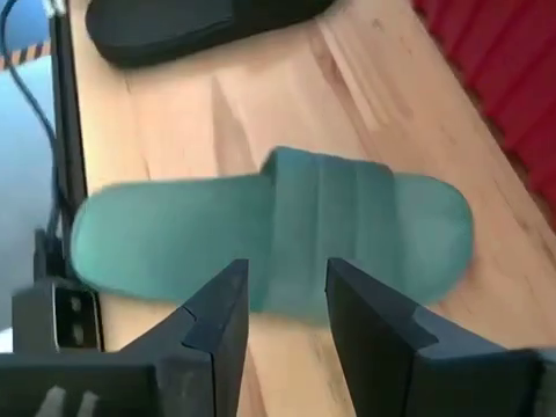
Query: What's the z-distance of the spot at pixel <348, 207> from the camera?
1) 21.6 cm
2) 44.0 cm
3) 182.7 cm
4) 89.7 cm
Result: 1
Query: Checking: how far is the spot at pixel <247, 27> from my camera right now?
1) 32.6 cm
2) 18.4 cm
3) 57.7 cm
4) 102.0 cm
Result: 1
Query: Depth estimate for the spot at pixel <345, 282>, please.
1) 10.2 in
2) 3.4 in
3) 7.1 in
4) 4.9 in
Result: 2
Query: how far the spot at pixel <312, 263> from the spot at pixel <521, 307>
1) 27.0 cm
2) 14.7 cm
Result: 2
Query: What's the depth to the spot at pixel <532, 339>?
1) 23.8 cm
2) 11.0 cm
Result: 1
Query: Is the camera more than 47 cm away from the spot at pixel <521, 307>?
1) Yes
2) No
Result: 2
